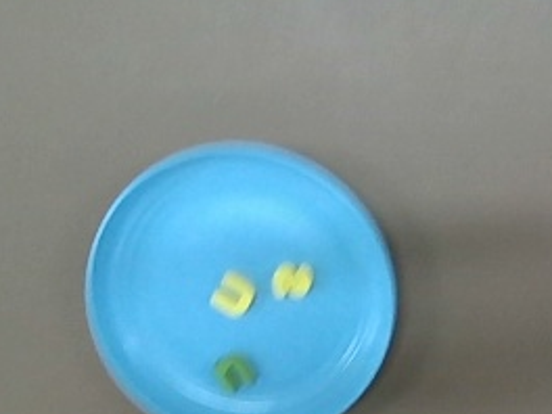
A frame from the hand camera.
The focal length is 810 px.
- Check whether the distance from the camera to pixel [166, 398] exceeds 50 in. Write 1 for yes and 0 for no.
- 0
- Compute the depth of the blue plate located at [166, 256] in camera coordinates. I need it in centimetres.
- Looks like 54.8 cm.
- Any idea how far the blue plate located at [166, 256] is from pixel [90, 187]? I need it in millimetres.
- I'd say 67 mm.
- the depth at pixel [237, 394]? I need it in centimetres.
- Roughly 55.0 cm.
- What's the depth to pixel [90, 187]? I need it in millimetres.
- Roughly 557 mm from the viewpoint.
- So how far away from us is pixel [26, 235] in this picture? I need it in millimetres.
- I'd estimate 570 mm.
